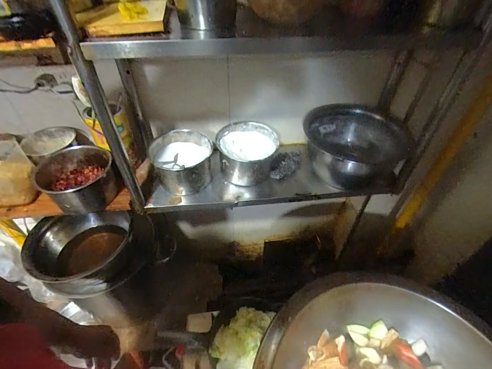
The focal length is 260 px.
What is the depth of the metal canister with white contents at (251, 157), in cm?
81.0
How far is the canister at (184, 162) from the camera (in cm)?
78.0
